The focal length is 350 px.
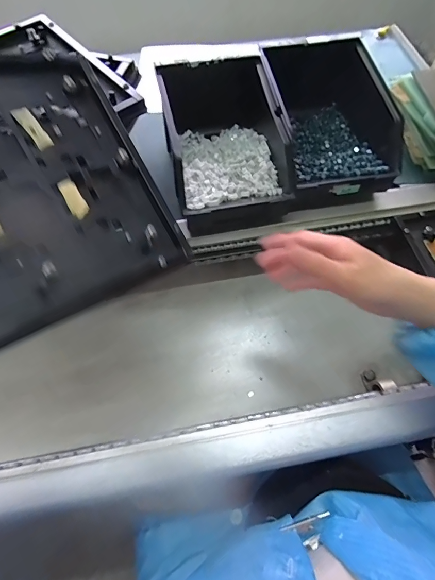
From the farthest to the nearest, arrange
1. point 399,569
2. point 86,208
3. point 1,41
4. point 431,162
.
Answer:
1. point 431,162
2. point 1,41
3. point 86,208
4. point 399,569

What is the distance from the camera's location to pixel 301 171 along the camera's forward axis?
1.678 feet

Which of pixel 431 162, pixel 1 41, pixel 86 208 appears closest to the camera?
pixel 86 208

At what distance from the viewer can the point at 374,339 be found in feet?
1.78

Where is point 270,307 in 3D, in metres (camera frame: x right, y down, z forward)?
(0.085, 0.029, 0.570)

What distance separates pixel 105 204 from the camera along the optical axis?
0.33m

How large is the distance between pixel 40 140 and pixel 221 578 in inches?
15.69

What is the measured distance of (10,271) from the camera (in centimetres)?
27.1

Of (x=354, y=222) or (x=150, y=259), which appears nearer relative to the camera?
(x=150, y=259)

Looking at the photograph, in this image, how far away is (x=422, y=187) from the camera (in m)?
0.55

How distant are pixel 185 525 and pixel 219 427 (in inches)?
8.83

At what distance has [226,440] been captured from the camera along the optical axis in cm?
37.0

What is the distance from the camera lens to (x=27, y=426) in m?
0.45

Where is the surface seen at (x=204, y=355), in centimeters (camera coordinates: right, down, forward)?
(-1.9, 10.1, 54.5)

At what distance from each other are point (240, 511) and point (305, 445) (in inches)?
7.73

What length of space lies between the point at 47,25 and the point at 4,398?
0.48 metres

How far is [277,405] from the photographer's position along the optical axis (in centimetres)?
50.1

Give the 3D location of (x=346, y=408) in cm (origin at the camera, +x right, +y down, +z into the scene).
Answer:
(13.9, 12.9, 38.5)

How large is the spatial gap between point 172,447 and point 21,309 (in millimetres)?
207

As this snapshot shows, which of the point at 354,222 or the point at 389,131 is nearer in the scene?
the point at 389,131

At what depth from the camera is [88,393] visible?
492 mm

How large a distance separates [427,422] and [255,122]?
19.19 inches

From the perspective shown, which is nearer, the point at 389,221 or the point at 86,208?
the point at 86,208
